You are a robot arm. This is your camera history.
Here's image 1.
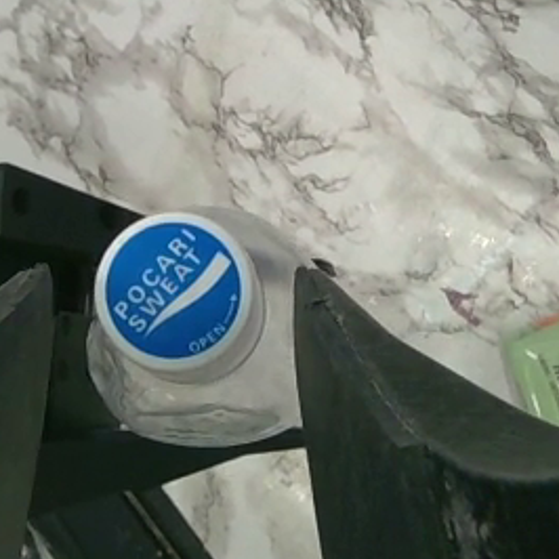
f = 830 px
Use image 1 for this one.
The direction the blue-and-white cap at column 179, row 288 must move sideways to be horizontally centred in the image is right.
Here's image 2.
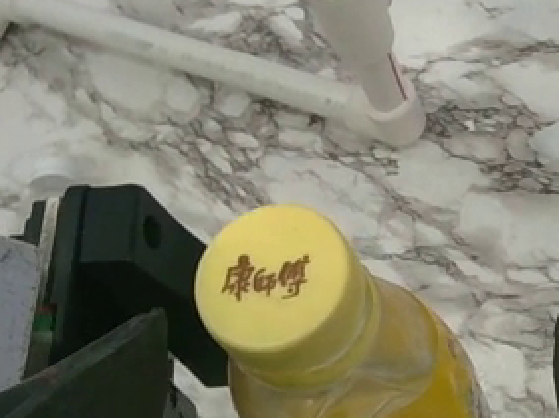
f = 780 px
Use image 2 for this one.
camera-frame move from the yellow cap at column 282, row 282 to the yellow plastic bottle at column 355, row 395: 0.012 m right, 0.025 m down and 0.021 m forward
